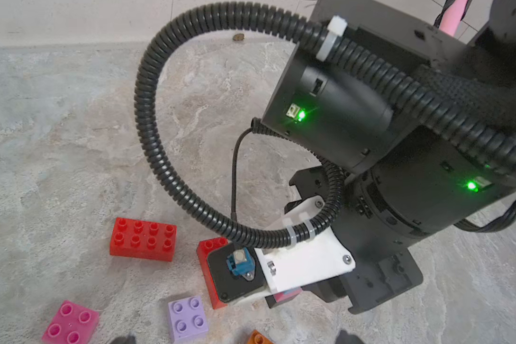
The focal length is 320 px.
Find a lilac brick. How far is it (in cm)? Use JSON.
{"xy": [189, 326], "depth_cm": 27.9}
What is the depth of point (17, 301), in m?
0.271
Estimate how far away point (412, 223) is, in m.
0.177
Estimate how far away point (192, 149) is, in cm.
42.9
